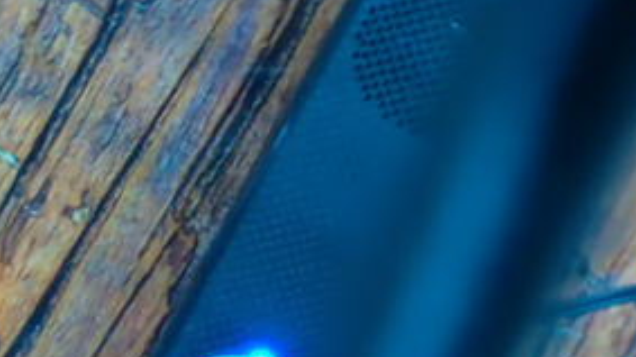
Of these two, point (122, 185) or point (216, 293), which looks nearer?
point (216, 293)

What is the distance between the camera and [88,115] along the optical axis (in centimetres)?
32.6

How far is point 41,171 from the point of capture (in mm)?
326

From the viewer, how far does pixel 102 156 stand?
0.328 m

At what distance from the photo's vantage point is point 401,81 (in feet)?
0.914

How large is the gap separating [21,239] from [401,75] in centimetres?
13.8

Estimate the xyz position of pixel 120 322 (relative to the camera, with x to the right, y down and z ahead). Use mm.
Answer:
(-65, 47, 332)

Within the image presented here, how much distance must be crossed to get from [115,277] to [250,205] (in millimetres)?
74

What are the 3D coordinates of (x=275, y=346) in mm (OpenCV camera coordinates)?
(-12, 47, 282)

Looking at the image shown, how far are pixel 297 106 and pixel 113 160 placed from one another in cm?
8.0

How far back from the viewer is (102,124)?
327 millimetres

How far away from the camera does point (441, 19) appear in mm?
279

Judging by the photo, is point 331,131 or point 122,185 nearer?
point 331,131

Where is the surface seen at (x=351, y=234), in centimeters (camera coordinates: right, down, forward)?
(0.9, 1.5, 28.1)

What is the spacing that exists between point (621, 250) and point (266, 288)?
5.03 inches

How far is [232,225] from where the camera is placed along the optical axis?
0.920 ft

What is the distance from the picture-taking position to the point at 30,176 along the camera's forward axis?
1.070ft

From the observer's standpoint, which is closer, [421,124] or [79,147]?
[421,124]

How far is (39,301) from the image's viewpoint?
1.081ft

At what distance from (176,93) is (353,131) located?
76 millimetres

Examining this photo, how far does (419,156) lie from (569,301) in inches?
3.66
